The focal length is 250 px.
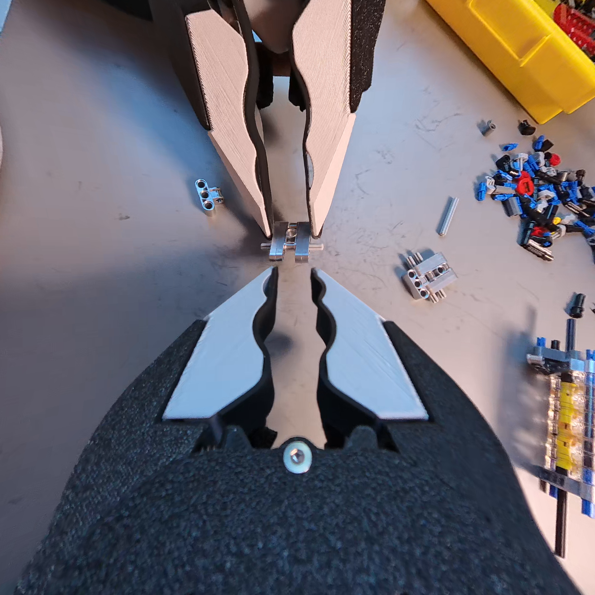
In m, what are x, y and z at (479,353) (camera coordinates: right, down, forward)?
(0.137, 0.042, 0.187)

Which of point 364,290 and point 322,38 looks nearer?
point 322,38

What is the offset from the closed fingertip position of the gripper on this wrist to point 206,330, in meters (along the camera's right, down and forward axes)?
(-0.033, 0.026, -0.062)

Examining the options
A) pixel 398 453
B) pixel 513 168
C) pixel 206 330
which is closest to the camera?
pixel 398 453

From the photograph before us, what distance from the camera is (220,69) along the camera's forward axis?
0.113m

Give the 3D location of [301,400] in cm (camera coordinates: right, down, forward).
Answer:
(0.3, 6.5, 15.6)

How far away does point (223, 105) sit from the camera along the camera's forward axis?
120mm

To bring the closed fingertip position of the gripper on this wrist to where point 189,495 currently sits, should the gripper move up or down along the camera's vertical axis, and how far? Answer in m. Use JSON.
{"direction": "down", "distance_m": 0.051}

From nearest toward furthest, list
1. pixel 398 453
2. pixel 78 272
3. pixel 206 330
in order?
pixel 398 453 < pixel 206 330 < pixel 78 272

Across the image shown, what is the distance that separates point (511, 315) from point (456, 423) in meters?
0.191

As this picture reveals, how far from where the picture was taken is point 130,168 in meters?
0.167

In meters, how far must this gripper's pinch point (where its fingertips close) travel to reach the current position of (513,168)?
0.236

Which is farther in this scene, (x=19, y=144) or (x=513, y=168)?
(x=513, y=168)

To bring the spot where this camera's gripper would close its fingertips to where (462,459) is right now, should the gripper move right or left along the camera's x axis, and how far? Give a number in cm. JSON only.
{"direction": "right", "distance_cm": 3.7}

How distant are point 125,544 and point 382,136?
0.270 m

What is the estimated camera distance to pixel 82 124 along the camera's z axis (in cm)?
16.7

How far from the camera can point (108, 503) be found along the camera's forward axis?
0.158 ft

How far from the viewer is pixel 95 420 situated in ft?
0.437

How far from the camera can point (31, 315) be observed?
13.8 cm

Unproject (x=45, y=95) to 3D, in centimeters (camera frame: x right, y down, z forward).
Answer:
(-16.8, -13.4, 16.6)

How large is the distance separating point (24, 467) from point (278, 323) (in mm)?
145

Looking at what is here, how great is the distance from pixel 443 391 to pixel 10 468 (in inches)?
7.78

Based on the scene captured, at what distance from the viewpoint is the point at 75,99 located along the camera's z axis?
6.67 inches

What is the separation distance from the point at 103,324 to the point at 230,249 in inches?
3.37

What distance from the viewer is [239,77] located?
0.373ft

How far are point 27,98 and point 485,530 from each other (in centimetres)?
29.5

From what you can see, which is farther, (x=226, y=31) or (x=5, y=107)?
(x=5, y=107)
